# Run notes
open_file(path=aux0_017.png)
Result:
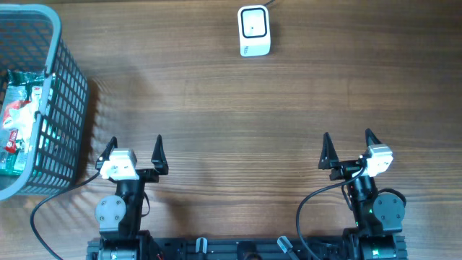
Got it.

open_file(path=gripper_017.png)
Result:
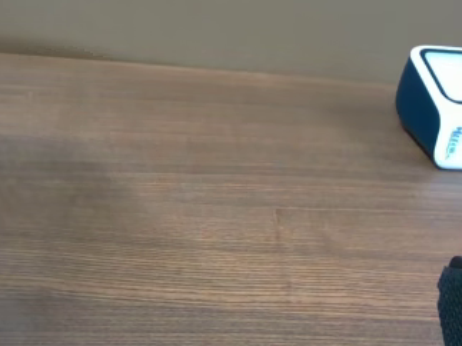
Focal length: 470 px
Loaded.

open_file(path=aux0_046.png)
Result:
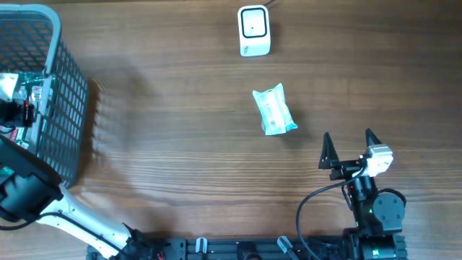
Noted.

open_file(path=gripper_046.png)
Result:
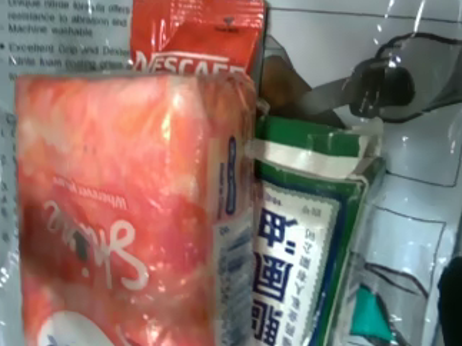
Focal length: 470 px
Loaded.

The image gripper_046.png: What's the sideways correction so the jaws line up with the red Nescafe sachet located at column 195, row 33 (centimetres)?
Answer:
Approximately 0.1 centimeters left.
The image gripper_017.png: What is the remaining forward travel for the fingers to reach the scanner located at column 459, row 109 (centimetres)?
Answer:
33.4 centimeters.
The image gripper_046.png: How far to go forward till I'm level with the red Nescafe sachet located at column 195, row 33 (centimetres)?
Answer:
It's 4.5 centimeters.
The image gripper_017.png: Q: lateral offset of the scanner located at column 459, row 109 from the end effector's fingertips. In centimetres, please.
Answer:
Best guess: 24.7 centimeters right.
